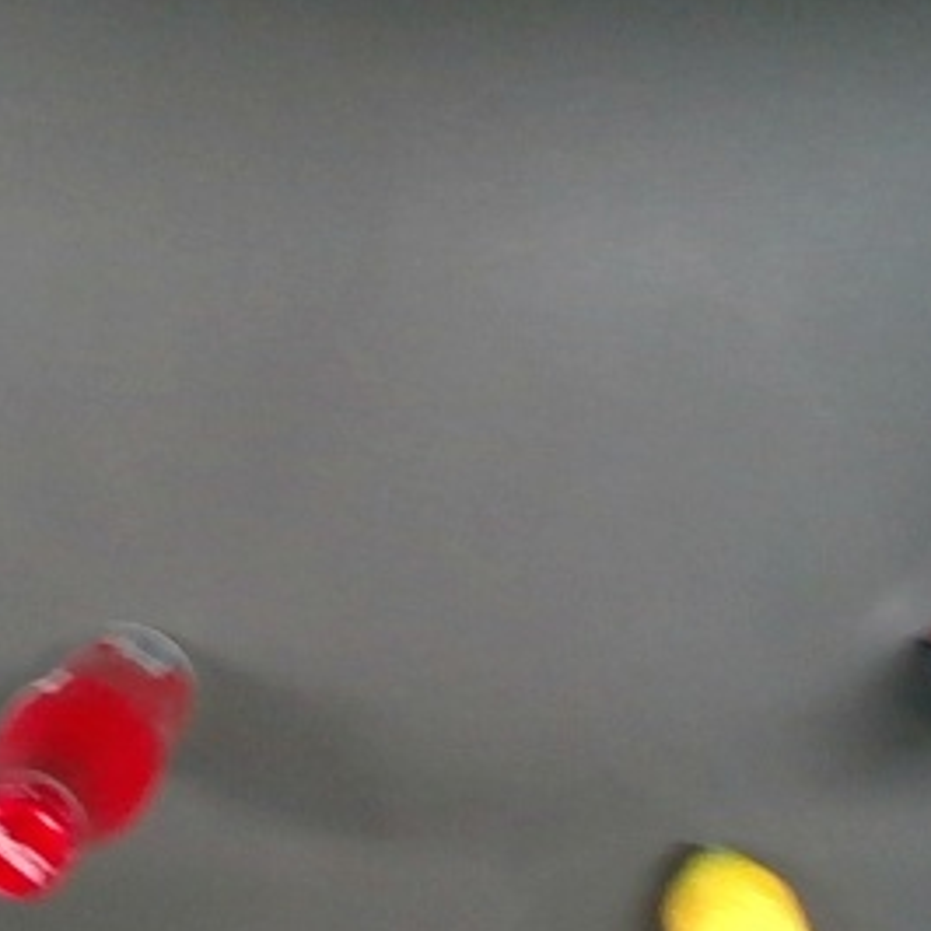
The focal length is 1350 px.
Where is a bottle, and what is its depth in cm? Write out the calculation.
Position in the image: (85, 736)
Opposite edges: (14, 700), (135, 821)
Size in the image = sqrt((135 - 14)^2 + (821 - 700)^2) = 171 px
Actual size ≈ 5.3 cm
Distance from the camera = focal length * actual size / size in the image = 1350 * 5.3 / 171 = 41.8 cm
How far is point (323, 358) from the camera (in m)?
0.51
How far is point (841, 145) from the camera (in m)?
0.49
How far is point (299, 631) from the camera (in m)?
0.52
